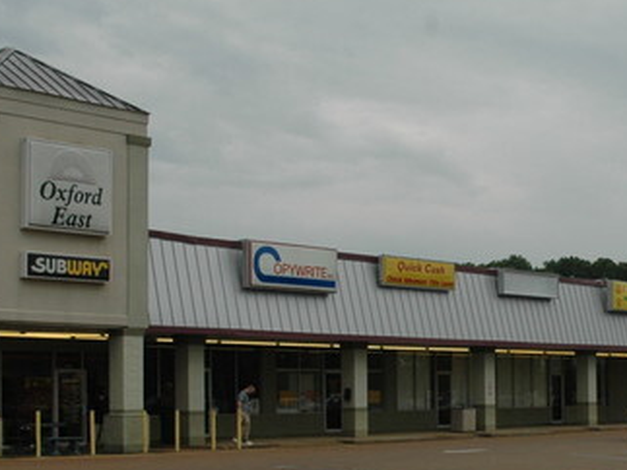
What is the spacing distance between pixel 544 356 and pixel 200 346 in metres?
19.5

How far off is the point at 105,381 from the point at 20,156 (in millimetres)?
9098

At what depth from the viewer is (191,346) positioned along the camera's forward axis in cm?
3408

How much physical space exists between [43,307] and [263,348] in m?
10.2

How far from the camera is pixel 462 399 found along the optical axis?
45.0 m

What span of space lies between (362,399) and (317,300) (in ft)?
12.6

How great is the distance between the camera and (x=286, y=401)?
129 feet

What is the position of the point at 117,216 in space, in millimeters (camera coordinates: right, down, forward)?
(-5029, -427, 31725)

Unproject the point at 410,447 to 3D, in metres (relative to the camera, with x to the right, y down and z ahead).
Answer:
(2.76, 6.07, 32.90)

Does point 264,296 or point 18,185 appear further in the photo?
point 264,296

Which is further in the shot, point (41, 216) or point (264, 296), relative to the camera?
point (264, 296)

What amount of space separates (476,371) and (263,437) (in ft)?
31.2

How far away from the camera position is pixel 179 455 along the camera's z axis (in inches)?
1171

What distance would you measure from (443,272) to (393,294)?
7.96ft

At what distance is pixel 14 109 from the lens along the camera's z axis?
30.3 metres

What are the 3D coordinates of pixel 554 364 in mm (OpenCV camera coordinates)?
(10482, 5626, 49807)

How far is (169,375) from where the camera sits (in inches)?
1503

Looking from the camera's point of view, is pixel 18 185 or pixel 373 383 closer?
pixel 18 185

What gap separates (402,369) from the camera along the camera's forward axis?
42.8 metres

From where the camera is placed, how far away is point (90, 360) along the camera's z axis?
1433 inches

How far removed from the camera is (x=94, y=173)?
31.1m
